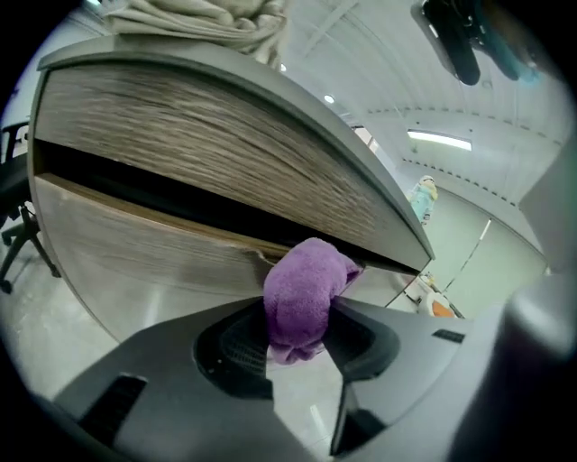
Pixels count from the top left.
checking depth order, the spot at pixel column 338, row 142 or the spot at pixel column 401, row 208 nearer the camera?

The spot at pixel column 338, row 142

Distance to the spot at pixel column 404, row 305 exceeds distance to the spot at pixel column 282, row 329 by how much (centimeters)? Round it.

~161 cm

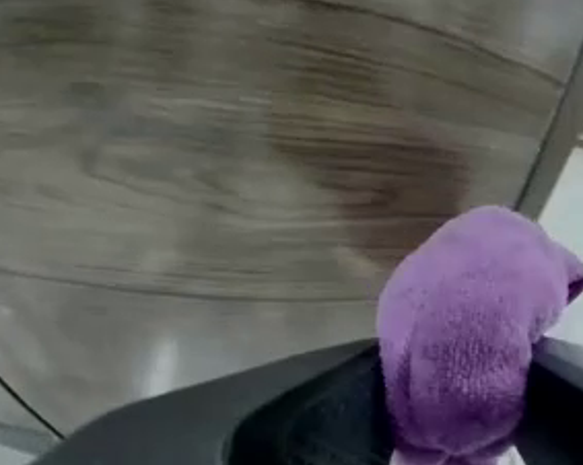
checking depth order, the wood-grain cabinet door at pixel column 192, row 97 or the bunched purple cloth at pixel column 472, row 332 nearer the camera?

The bunched purple cloth

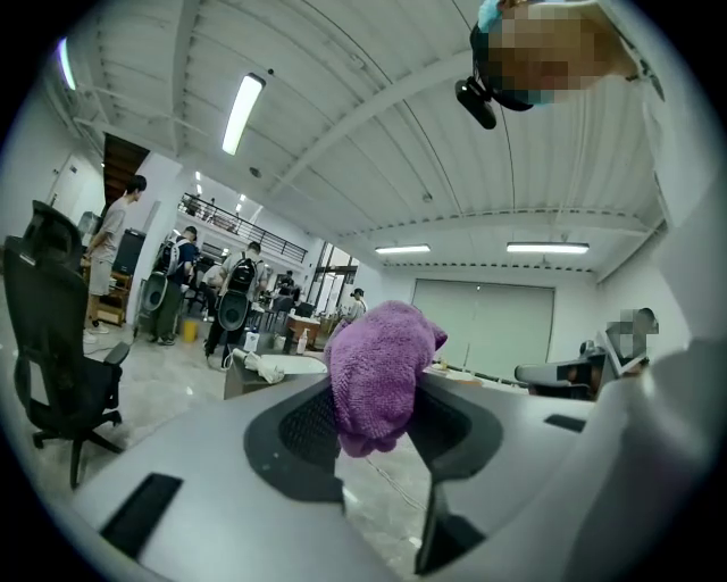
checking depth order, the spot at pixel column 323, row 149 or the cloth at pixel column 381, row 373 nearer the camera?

The cloth at pixel column 381, row 373

